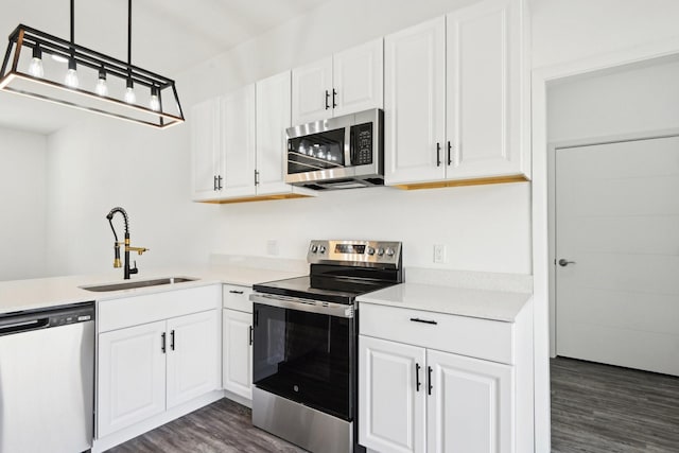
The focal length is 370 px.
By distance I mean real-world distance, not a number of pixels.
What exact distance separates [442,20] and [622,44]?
0.85m

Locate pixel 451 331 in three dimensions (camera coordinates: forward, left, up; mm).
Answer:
(1585, -481, -451)

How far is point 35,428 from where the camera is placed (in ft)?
5.71

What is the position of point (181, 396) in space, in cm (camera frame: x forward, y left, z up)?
(231, 99, -106)

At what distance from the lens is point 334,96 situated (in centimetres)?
230

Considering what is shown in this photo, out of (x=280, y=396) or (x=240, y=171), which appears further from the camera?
(x=240, y=171)

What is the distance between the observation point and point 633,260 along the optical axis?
3232 mm

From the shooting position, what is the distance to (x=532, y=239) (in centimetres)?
196

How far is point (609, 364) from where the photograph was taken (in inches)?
131

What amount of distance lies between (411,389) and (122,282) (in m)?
1.99

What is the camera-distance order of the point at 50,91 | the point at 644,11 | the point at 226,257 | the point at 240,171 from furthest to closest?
the point at 50,91
the point at 226,257
the point at 240,171
the point at 644,11

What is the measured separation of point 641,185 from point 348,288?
2.85 metres

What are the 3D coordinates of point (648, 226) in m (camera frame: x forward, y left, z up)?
(3.16, -2.65, 0.00)

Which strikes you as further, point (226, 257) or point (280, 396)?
point (226, 257)

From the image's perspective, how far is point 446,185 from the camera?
217 centimetres

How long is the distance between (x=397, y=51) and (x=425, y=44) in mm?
167

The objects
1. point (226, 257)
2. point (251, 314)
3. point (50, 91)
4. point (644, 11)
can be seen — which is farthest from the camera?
point (50, 91)

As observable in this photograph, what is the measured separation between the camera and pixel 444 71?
6.27ft

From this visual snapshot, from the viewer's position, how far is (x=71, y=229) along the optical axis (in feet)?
18.1

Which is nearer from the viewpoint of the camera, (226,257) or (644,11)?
(644,11)

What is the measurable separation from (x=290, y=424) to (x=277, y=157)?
1.69 metres

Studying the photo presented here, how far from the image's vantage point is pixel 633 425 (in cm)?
230

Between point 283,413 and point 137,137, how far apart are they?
3.65 meters
